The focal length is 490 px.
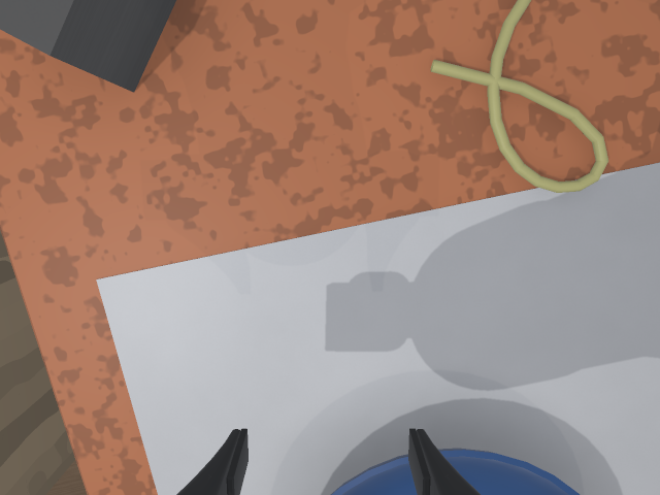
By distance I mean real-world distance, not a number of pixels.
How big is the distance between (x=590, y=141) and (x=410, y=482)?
184 mm

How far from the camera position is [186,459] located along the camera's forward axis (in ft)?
0.80

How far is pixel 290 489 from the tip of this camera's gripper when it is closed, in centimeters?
9.8

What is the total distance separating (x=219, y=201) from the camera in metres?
0.23

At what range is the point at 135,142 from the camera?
22.1 centimetres

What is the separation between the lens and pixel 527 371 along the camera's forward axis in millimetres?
242

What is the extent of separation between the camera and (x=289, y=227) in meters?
0.23

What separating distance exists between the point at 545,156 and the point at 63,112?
0.22 metres

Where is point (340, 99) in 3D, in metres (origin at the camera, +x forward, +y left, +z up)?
(0.221, -0.005, 0.066)

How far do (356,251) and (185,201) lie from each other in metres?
0.08

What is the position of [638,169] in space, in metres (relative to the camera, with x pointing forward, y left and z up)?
(0.229, -0.143, 0.036)

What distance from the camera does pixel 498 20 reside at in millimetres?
218

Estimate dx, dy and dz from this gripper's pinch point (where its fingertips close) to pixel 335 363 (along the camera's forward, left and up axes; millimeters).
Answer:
(69, -3, 11)

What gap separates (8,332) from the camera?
727 mm

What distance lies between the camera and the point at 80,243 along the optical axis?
0.745 ft

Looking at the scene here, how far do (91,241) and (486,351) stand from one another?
0.19 metres

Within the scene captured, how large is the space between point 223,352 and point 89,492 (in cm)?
10.1

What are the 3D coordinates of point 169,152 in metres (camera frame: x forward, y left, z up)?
(0.222, 0.072, 0.043)

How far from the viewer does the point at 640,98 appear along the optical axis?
0.23 metres

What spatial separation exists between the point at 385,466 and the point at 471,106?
0.16 m
